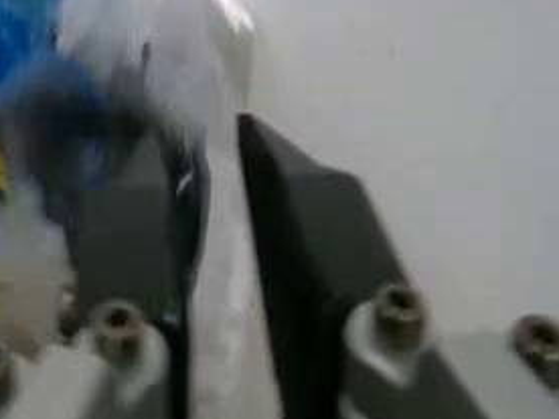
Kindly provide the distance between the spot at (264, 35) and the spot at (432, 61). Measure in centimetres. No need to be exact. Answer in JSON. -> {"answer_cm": 11}
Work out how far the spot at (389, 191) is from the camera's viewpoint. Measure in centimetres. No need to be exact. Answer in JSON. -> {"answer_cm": 46}
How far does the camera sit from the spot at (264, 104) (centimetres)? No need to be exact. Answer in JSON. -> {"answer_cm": 45}
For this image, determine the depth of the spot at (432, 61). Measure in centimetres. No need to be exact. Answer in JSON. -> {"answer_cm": 45}
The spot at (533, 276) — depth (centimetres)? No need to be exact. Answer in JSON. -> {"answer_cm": 48}
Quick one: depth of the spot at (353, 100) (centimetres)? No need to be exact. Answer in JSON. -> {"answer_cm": 45}
